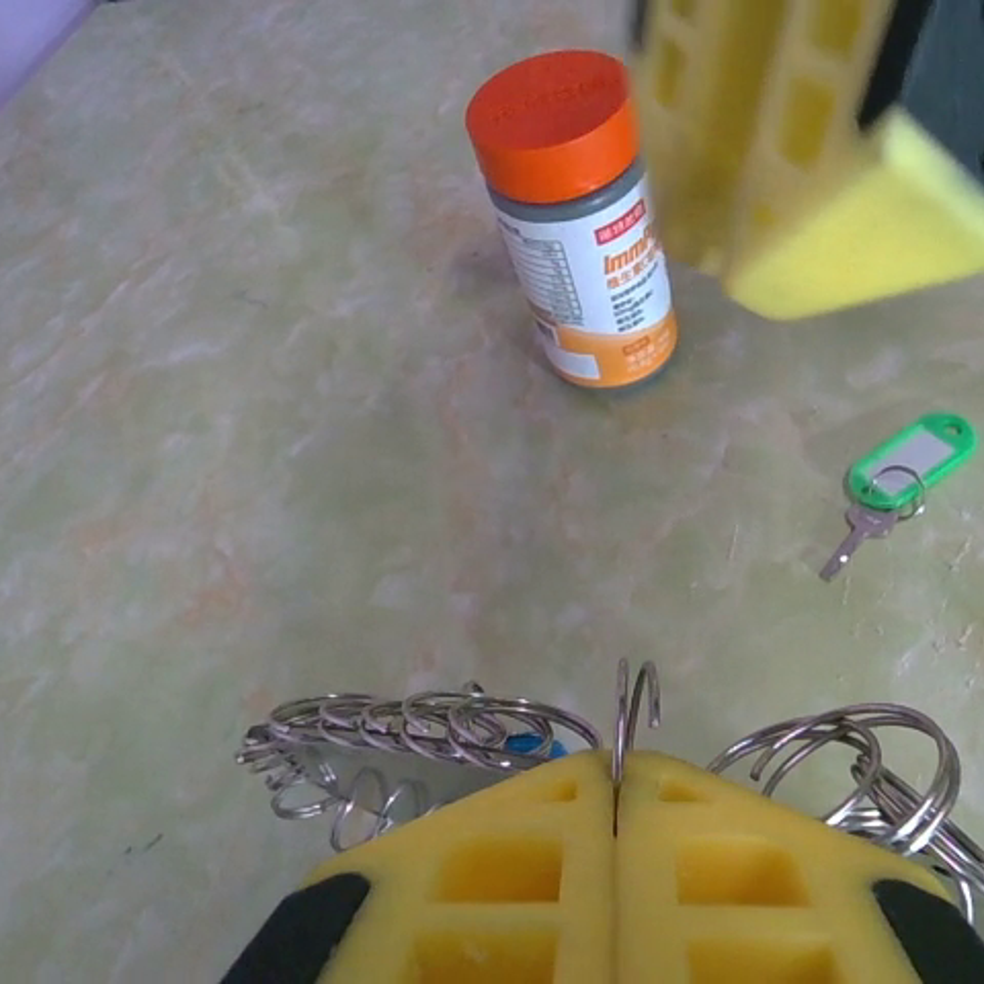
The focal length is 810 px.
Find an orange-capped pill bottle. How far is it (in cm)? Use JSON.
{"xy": [579, 226], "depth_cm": 24.6}
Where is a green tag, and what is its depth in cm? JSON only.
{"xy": [907, 464], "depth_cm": 26.7}
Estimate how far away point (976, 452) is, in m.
0.267
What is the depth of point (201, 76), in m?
0.545
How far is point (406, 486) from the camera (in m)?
0.306
